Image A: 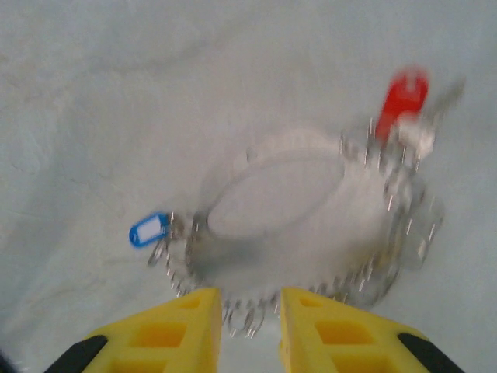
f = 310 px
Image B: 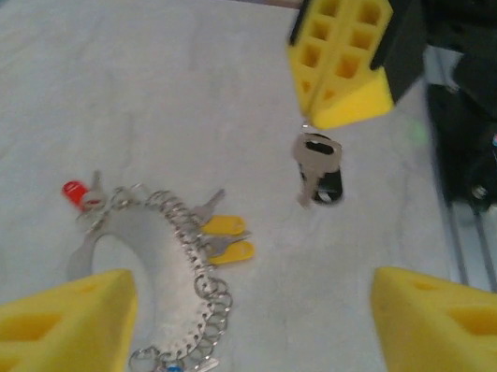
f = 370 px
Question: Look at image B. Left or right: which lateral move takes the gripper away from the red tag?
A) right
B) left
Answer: A

